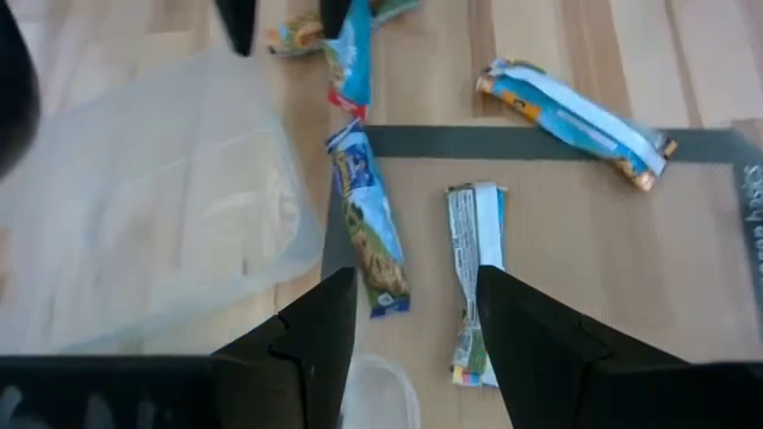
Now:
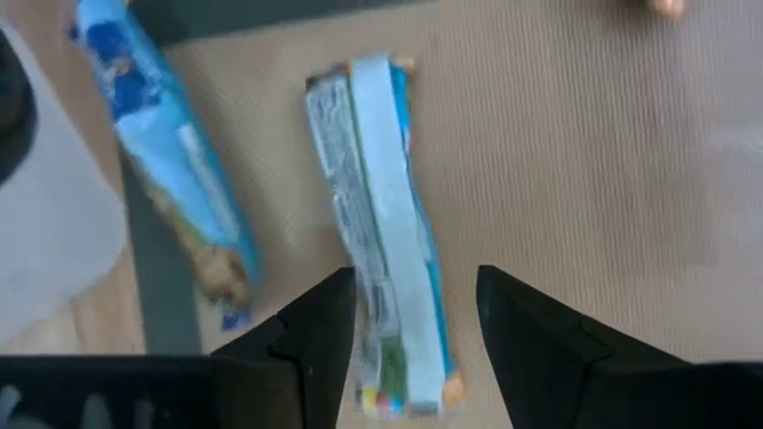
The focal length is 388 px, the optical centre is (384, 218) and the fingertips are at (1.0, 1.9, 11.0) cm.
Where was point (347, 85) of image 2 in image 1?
[473, 193]
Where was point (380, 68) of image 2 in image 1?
[491, 188]
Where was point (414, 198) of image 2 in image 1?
[503, 258]
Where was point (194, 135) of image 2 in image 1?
[388, 203]
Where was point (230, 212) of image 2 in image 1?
[400, 245]
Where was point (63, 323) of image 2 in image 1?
[266, 298]
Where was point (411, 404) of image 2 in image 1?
[483, 381]
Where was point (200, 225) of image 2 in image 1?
[387, 248]
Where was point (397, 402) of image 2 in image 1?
[474, 378]
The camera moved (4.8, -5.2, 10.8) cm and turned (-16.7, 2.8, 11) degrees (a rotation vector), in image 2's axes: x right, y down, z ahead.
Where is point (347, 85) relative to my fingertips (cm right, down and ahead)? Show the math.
In image 1: (473, 193)
Lens distortion: small
Without the rotation = (473, 193) rotated by (16.7, -2.8, -11) degrees = (441, 59)
Parallax in x = 441 - 347 = 94 px
Pixels from centre = 441 - 384 = 57 px
Depth = (focal length * move right - pixels from centre * move ahead) / parallax = (388 * 4.8 - 57 * 10.8) / 94 = (1862.4 - 615.6) / 94 = 1246.8 / 94 = 13.3 cm
Right of the camera = (x - centre x) * depth / focal length = (347 - 384) * 13.3 / 388 = -1.3 cm
Down from the camera = (y - centre y) * depth / focal length = (85 - 218) * 13.3 / 388 = -4.6 cm
Offset = (right, down, depth) - fingertips = (-1.3, -4.6, 13.3) - (1.0, 1.9, 11.0) = (-2.3, -6.5, 2.3) cm
Is that point where the fingertips would close? no
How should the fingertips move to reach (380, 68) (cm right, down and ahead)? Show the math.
In image 1: (491, 188)
Lens distortion: small
Without the rotation = (491, 188) rotated by (16.7, -2.8, -11) degrees = (459, 50)
Parallax in x = 459 - 380 = 79 px
Pixels from centre = 459 - 384 = 75 px
Depth = (focal length * move right - pixels from centre * move ahead) / parallax = (388 * 4.8 - 75 * 10.8) / 79 = (1862.4 - 810) / 79 = 1052.4 / 79 = 13.3 cm
Right of the camera = (x - centre x) * depth / focal length = (380 - 384) * 13.3 / 388 = -0.1 cm
Down from the camera = (y - centre y) * depth / focal length = (68 - 218) * 13.3 / 388 = -5.1 cm
Offset = (right, down, depth) - fingertips = (-0.1, -5.1, 13.3) - (1.0, 1.9, 11.0) = (-1.1, -7.0, 2.3) cm
Is that point where the fingertips would close? no
